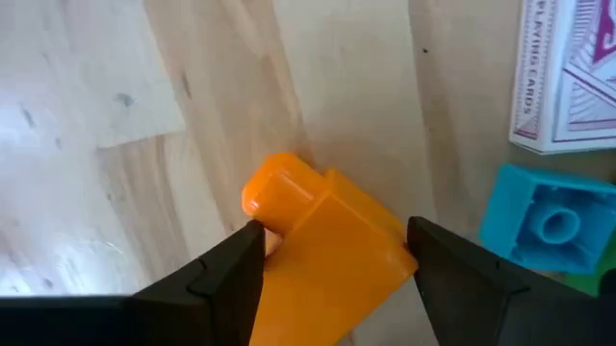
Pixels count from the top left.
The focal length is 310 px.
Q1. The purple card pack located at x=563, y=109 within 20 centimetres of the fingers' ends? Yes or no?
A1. yes

